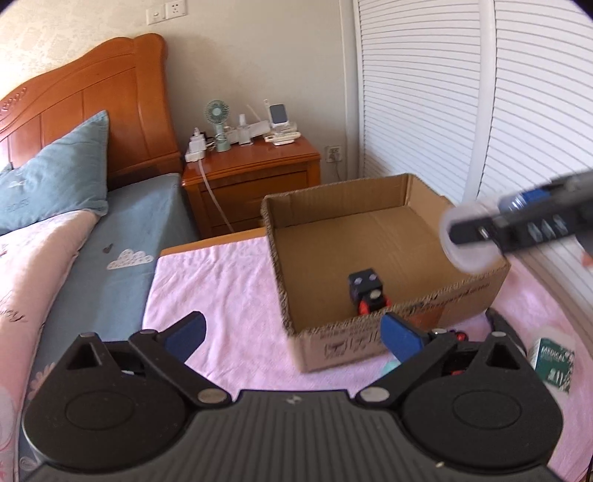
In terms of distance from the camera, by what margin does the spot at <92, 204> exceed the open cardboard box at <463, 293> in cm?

47.7 cm.

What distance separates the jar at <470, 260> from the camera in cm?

16.4 cm.

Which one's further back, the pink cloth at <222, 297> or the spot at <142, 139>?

The spot at <142, 139>.

